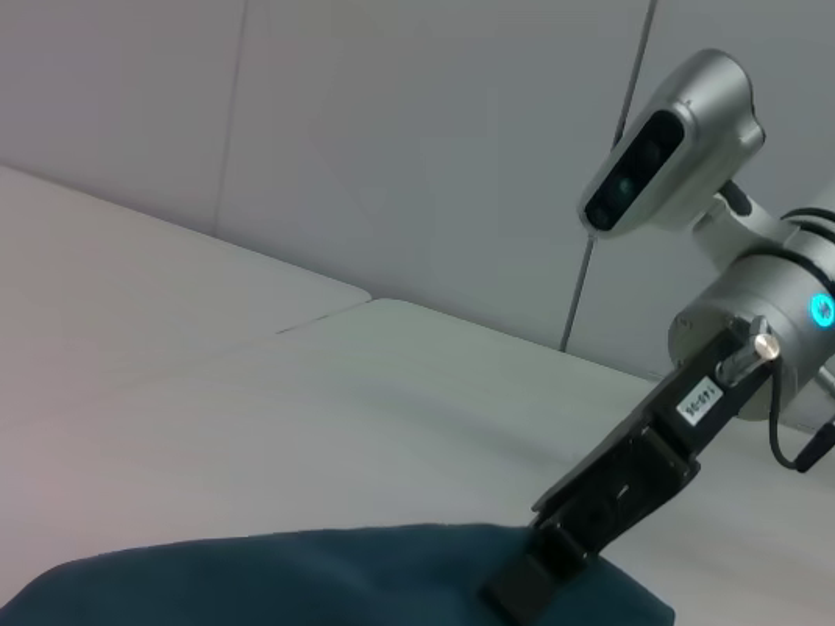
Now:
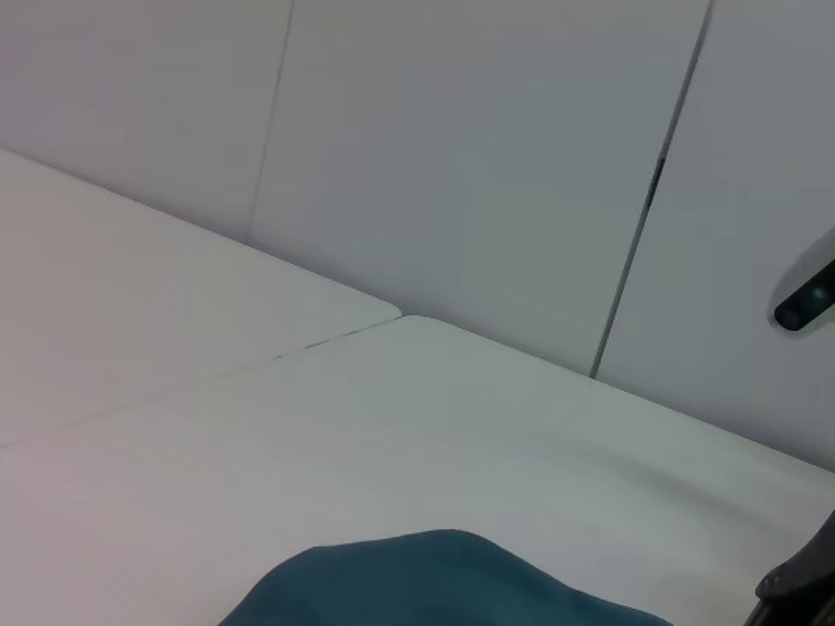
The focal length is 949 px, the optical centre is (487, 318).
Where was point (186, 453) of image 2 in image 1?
[156, 440]
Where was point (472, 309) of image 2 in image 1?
[441, 290]
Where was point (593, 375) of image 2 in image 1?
[563, 348]
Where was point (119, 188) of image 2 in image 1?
[83, 186]
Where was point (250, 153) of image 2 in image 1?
[212, 146]
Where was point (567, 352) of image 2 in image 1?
[537, 327]
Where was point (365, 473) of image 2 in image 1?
[336, 451]
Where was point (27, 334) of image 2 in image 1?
out of view
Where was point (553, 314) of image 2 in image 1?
[521, 291]
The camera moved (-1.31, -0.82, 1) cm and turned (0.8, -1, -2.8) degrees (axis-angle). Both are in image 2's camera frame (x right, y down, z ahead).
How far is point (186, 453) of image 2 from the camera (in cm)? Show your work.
In image 1: (156, 440)
Lens distortion: small
Without the rotation = (156, 440) rotated by (-0.8, 1, 2.8) degrees = (168, 437)
Disparity in x = 168 - 186 = -18 px
Pixels from centre = 168 - 487 = -319 px
Depth = (focal length × move right - pixels from centre × move ahead) / disparity = (949 × (-1.31) - (-319) × 1) / (-18) = (-1243.19 - (-319)) / (-18) = -924.19 / (-18) = 51.3 cm
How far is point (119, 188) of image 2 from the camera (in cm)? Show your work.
In image 1: (83, 186)
Lens distortion: small
Without the rotation = (83, 186) rotated by (-0.8, 1, 2.8) degrees = (110, 181)
Disparity in x = 110 - 119 = -9 px, too small to triangulate
Depth by eye ≈ 101.3 cm
